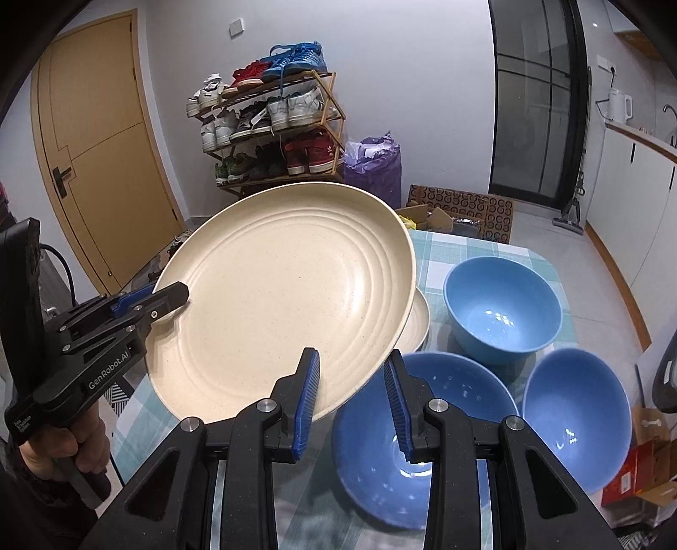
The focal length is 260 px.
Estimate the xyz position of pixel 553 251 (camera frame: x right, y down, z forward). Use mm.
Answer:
(1189, -247, 1172)

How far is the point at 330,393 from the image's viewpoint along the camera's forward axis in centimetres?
11.9

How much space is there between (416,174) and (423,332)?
0.962 metres

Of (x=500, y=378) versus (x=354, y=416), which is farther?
(x=500, y=378)

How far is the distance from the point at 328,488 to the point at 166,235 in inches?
84.19

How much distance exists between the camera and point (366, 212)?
180mm

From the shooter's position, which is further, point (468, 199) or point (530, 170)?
point (530, 170)

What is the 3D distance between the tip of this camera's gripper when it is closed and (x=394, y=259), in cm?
6.8

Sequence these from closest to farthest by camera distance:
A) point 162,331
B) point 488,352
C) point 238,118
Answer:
point 162,331 < point 488,352 < point 238,118

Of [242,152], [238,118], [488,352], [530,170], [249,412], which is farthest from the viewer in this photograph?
[530,170]

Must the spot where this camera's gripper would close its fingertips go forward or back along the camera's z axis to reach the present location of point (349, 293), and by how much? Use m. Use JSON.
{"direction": "forward", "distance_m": 0.032}

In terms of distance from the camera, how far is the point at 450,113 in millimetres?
812

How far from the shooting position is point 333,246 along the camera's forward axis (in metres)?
0.186

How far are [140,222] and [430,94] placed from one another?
1.990 metres

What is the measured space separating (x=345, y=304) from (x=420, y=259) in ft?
1.191

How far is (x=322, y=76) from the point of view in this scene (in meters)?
0.774

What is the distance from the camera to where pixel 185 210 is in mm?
1778

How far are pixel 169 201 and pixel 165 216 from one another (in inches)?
4.81

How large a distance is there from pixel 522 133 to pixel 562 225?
685 millimetres

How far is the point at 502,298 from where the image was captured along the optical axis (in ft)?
1.160

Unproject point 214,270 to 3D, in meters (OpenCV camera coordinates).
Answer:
(-0.115, -0.019, 0.197)

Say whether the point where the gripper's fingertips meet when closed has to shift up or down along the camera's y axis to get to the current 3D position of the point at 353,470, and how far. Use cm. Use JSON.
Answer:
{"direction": "down", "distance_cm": 11.4}

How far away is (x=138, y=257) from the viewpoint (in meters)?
1.453

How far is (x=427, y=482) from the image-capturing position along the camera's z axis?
201 mm

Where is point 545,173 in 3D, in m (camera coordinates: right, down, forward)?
(1.328, -0.819, 1.263)

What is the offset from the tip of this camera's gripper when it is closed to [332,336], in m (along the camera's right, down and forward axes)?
(-0.011, -0.012, 0.017)

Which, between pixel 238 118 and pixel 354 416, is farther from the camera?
pixel 238 118
